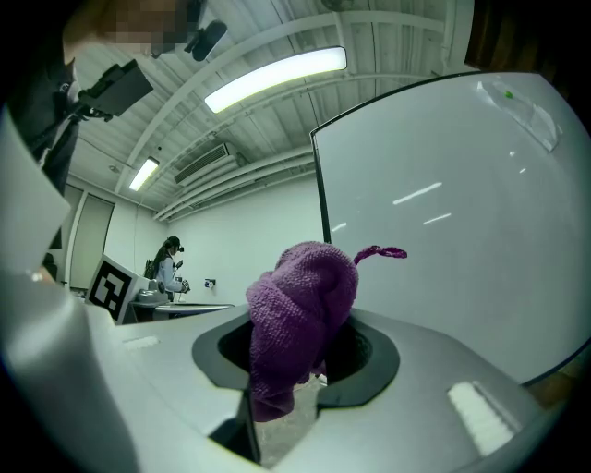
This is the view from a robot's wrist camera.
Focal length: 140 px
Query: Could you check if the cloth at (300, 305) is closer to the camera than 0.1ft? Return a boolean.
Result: false
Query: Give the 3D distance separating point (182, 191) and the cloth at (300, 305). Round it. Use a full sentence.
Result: The segment joining point (182, 191) and the cloth at (300, 305) has a length of 10ft.
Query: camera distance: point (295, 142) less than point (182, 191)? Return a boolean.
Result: true
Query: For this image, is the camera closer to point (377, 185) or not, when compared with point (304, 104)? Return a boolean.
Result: true
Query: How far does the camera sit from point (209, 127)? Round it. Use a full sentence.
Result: The camera sees point (209, 127) at a depth of 4ft.
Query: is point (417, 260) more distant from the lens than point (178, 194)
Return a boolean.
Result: false
